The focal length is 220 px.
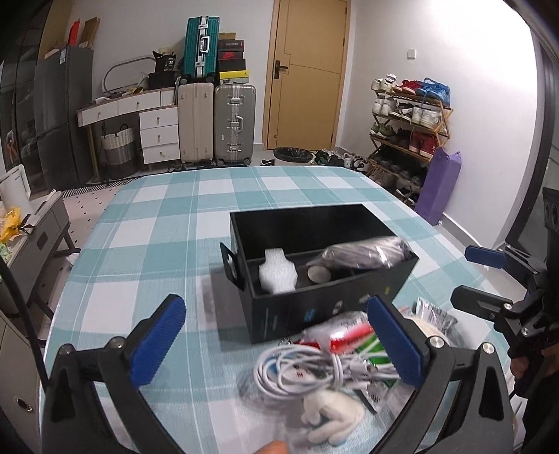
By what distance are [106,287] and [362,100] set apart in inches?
101.07

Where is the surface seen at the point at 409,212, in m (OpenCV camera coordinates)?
(0.308, -0.036, 0.449)

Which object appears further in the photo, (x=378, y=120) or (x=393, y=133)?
(x=378, y=120)

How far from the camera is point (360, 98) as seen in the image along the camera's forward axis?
6.508 ft

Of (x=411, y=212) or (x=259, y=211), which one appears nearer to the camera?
(x=259, y=211)

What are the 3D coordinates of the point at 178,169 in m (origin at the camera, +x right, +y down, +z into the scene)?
(-0.855, -0.491, 1.661)

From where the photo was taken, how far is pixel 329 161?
1.932m

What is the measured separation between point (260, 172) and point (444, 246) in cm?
47.0

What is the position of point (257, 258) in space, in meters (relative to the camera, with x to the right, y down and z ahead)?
(-0.027, 0.039, 0.270)

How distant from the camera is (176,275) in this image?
0.238m

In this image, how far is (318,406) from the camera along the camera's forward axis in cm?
11.1

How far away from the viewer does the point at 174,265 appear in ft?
0.826

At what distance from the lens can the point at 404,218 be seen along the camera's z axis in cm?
42.3

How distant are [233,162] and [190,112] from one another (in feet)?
1.961

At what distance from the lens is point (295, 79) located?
1.957 meters

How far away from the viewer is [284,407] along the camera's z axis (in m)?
0.131

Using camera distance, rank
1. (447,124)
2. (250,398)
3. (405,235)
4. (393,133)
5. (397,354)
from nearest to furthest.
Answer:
(397,354)
(250,398)
(405,235)
(447,124)
(393,133)

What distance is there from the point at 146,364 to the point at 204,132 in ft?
6.123

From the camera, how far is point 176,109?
1.435 meters

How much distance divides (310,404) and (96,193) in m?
2.007

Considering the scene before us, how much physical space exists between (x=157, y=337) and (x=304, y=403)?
4.53 inches

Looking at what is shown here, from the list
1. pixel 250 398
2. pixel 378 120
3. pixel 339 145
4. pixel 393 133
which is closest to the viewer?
pixel 250 398

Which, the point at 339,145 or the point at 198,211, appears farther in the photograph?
the point at 339,145
